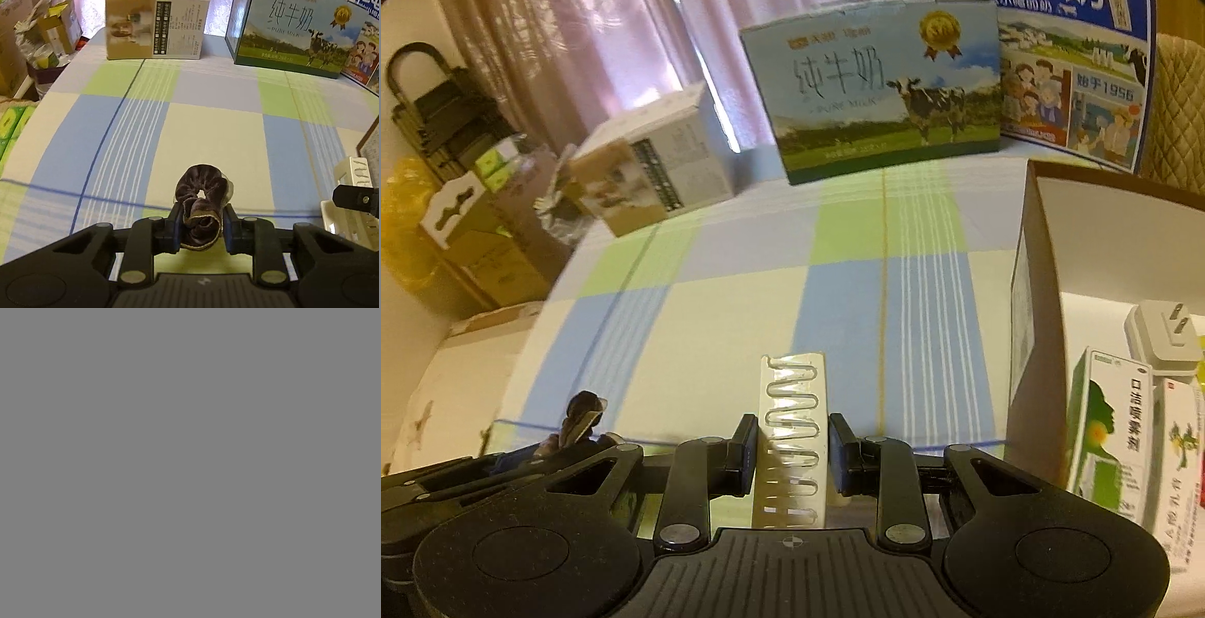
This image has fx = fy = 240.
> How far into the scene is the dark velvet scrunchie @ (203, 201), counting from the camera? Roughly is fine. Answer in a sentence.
The camera depth at the dark velvet scrunchie @ (203, 201) is 145 mm.
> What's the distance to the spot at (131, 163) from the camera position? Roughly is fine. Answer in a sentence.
The depth of the spot at (131, 163) is 287 mm.
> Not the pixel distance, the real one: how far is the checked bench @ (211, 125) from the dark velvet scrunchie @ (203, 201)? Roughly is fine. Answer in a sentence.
The direct distance between the checked bench @ (211, 125) and the dark velvet scrunchie @ (203, 201) works out to 209 mm.
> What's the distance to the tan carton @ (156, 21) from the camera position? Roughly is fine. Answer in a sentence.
Relative to the camera, the tan carton @ (156, 21) sits at a depth of 375 mm.
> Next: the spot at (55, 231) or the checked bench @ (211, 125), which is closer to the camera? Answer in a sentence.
From the camera's viewpoint, the closer of the spot at (55, 231) and the checked bench @ (211, 125) is the spot at (55, 231).
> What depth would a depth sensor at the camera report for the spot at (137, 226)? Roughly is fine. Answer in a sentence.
The camera depth at the spot at (137, 226) is 93 mm.
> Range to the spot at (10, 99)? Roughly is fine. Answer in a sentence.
The camera depth at the spot at (10, 99) is 732 mm.
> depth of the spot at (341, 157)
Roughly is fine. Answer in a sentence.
The picture puts the spot at (341, 157) at a depth of 331 mm.
